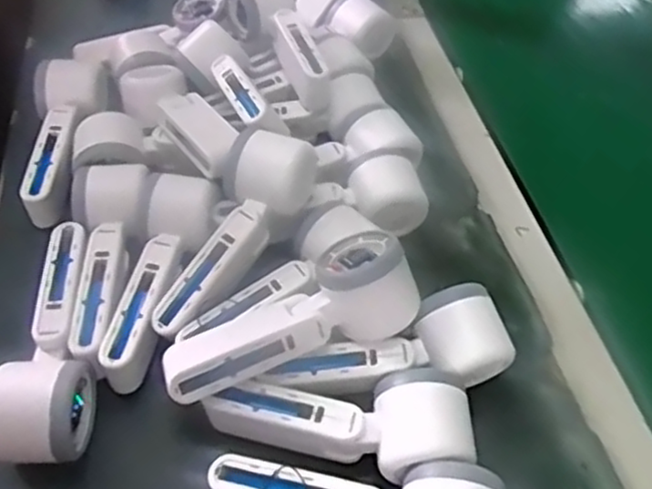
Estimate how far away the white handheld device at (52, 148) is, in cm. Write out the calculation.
Endpoints: (74, 59), (52, 227)
Physical span ≈ 14.7 cm
Span in pixels = sqrt((74 - 52)^2 + (227 - 59)^2) = 169 px
Focal length ≈ 690 px
Distance from the camera = focal length * physical span / span in pixels = 690 * 14.7 / 169 = 60.0 cm
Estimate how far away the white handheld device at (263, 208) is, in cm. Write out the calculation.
Endpoints: (267, 131), (170, 337)
Physical span ≈ 16.6 cm
Span in pixels = sqrt((267 - 170)^2 + (337 - 131)^2) = 228 px
Distance from the camera = focal length * physical span / span in pixels = 690 * 16.6 / 228 = 50.2 cm
